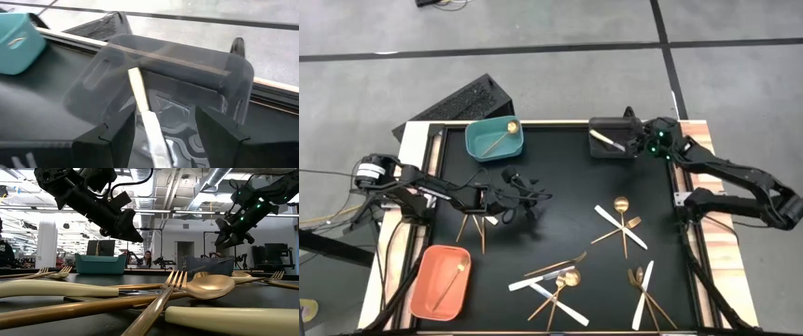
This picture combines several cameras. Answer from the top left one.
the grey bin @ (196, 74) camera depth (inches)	9.5
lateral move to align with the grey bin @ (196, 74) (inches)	right 2.3
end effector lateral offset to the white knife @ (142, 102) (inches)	left 1.0
